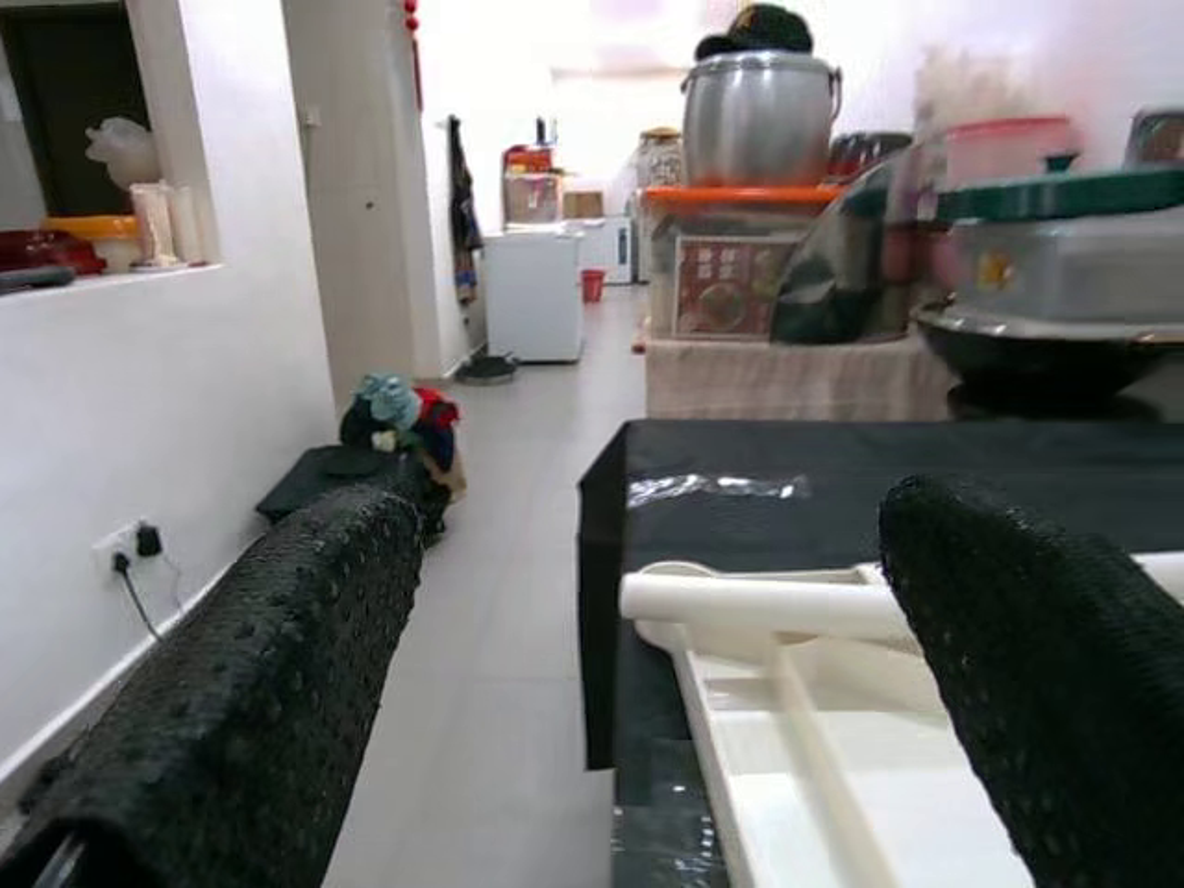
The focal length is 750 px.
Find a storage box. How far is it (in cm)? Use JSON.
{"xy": [746, 232], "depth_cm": 127.8}
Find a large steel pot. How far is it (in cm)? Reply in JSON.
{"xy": [763, 110], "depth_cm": 124.6}
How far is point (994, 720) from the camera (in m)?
0.079
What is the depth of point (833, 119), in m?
1.302
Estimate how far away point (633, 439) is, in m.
0.809
